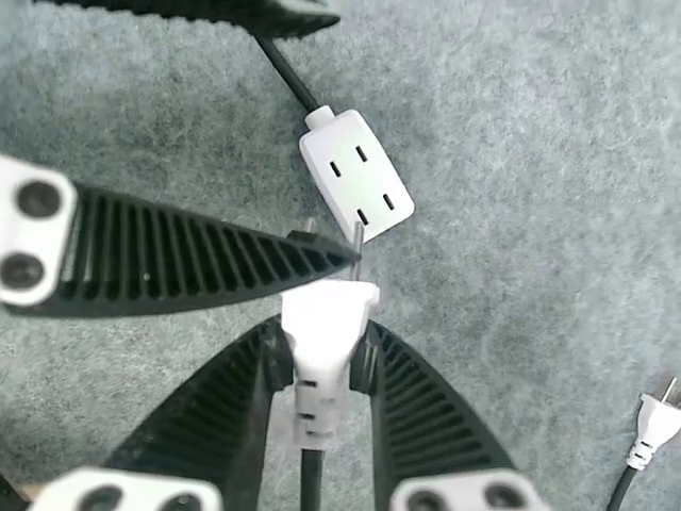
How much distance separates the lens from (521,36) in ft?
0.734

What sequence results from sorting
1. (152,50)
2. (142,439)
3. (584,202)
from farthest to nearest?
(584,202) → (152,50) → (142,439)

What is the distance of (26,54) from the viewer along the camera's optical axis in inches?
7.75

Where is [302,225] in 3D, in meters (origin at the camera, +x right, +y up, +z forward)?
(-0.015, 0.012, 0.219)

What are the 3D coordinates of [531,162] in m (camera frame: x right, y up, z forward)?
(0.094, 0.042, 0.232)

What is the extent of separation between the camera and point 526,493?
0.075m

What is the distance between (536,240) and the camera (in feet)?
0.778

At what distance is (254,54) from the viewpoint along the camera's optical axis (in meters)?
0.210

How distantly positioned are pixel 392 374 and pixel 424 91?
15.2cm

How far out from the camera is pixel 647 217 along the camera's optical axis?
0.803 ft

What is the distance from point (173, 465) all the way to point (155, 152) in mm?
159

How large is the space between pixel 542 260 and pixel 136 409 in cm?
20.6

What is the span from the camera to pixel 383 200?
20.1cm

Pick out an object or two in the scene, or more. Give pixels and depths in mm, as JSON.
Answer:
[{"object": "white two-prong plug", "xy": [322, 317], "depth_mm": 125}, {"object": "white outlet socket", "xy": [354, 183], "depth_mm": 200}]

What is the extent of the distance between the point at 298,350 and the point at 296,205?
105 millimetres

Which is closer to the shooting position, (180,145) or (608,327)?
(180,145)

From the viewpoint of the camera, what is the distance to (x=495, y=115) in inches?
8.92

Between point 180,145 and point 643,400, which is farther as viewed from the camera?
point 643,400
